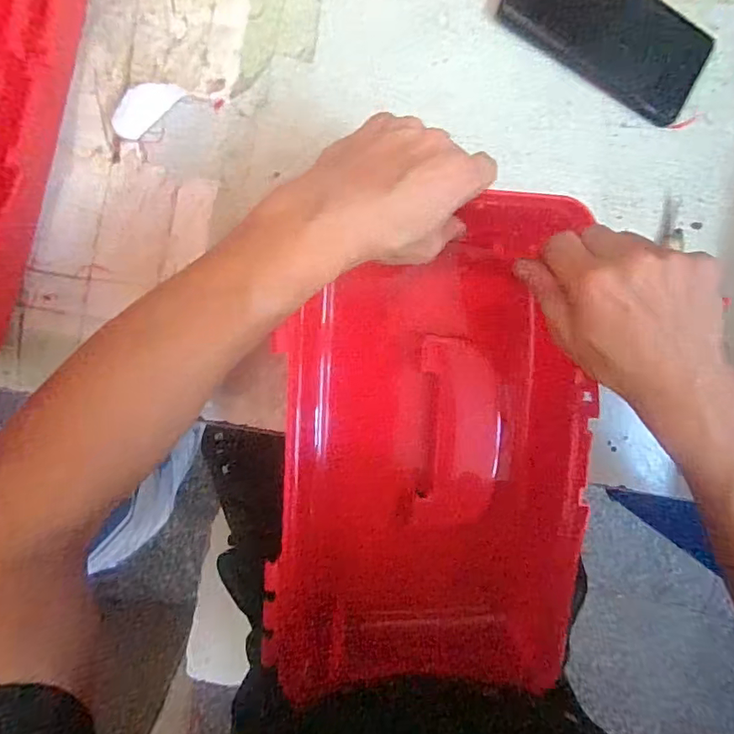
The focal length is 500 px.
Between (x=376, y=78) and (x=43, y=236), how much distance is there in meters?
0.27

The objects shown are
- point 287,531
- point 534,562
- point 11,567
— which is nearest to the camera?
point 11,567

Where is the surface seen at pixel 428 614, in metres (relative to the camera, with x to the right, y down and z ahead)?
(0.046, 0.181, 0.374)

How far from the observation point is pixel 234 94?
36.7 centimetres

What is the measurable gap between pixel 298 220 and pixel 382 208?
4.5 centimetres

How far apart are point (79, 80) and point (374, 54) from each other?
20.8 cm

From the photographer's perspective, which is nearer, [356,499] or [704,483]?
[704,483]

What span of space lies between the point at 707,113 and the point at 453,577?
16.65 inches

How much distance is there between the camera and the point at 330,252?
0.27 m

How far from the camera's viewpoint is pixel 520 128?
1.257 feet

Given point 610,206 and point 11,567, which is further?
point 610,206

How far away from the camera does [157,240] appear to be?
0.38 meters

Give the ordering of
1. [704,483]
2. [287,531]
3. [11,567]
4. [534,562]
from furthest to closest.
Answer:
[534,562]
[287,531]
[704,483]
[11,567]

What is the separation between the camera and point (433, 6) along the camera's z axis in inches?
14.55

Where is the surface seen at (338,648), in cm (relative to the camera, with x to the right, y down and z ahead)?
(-1.8, 19.4, 35.5)

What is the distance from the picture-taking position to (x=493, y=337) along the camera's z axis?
399mm

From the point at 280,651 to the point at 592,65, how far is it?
485mm

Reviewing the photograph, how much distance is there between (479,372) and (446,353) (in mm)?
31

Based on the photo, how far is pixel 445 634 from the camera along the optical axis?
0.37 metres

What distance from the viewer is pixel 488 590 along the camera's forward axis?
1.231 ft

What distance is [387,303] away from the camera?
15.38 inches

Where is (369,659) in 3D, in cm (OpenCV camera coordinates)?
(0.3, 20.4, 35.8)

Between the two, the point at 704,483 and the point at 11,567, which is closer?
the point at 11,567
